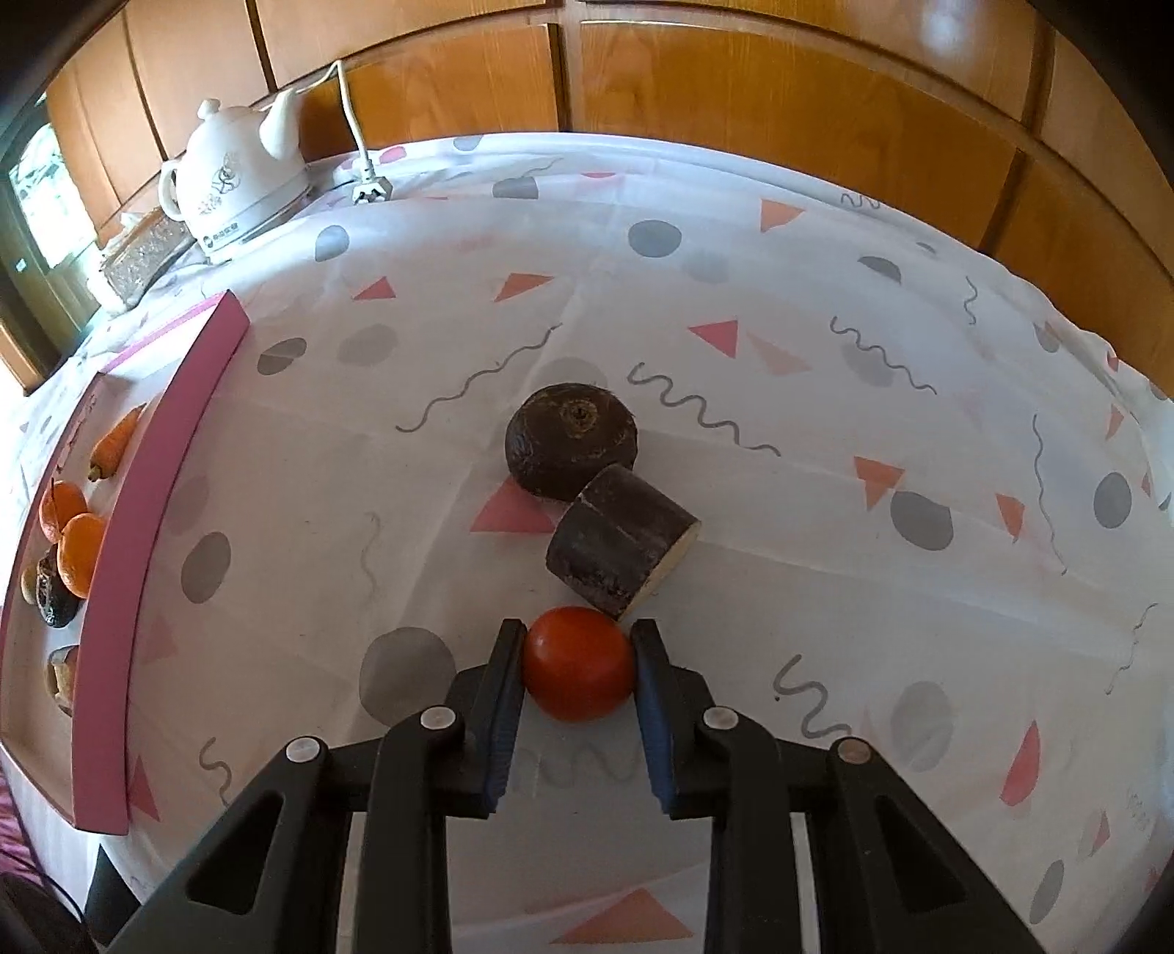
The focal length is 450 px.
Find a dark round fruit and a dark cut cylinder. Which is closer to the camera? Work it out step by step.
Dark round fruit: pixel (571, 441), depth ≈ 13.6 cm
Dark cut cylinder: pixel (621, 551), depth ≈ 10.7 cm
Depths: 10.7 < 13.6
Closer: dark cut cylinder
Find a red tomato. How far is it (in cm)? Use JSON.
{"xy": [578, 672], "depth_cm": 10.0}
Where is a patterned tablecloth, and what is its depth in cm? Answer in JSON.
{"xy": [734, 243], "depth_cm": 21.5}
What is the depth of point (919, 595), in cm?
12.4
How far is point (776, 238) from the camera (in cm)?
20.8
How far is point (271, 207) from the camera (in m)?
0.305
